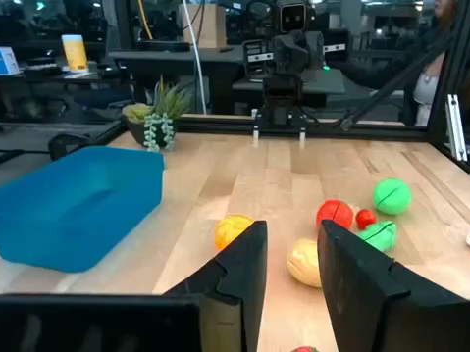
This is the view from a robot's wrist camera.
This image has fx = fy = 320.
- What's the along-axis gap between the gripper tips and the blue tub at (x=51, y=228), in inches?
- 6.2 inches
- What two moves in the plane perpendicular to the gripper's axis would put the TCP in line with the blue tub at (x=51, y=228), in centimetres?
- 20.5 centimetres to the left, 8.5 centimetres down
